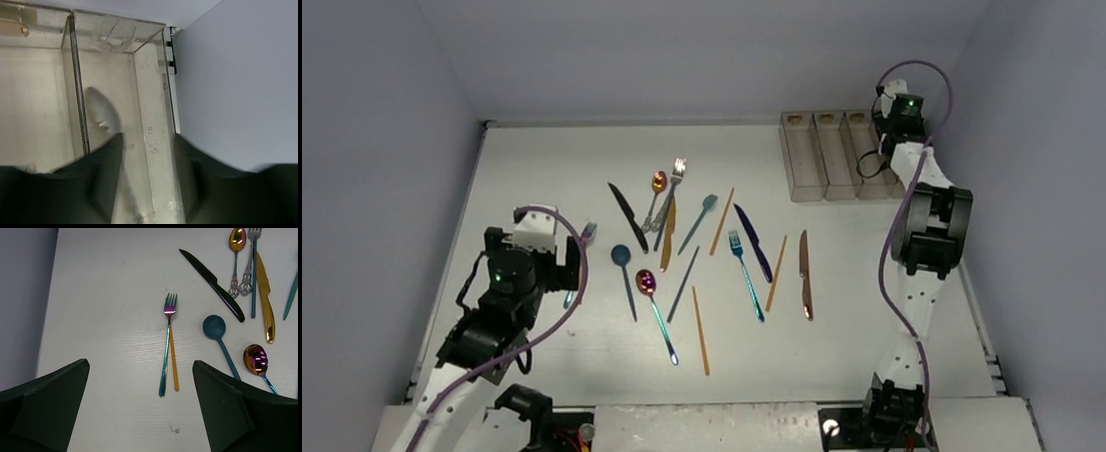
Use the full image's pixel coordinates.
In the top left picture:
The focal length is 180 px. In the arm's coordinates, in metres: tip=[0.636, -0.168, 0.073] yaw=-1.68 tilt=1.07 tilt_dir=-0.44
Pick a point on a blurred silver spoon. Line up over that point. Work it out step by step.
Blurred silver spoon: pixel (100, 112)
Spot straight below the gripper: (120, 136)
Offset right in the image ≈ -0.027 m
Offset up in the image ≈ 0.023 m
Image right, in the arm's axes = (cos(yaw), sin(yaw)) = (cos(-1.68), sin(-1.68)) = (-0.109, -0.994)
Image up, in the arm's axes = (-sin(yaw), cos(yaw)) = (0.994, -0.109)
Move = offset right × image right + offset up × image up = -0.027 × (-0.109, -0.994) + 0.023 × (0.994, -0.109) = (0.026, 0.024) m
Target = tip + move = (0.636, -0.168) + (0.026, 0.024) = (0.662, -0.144) m
Length of the move = √(0.026² + 0.024²) = 0.035 m
Already lined up (within 0.02 m)? 0.035 ≥ 0.02, so no
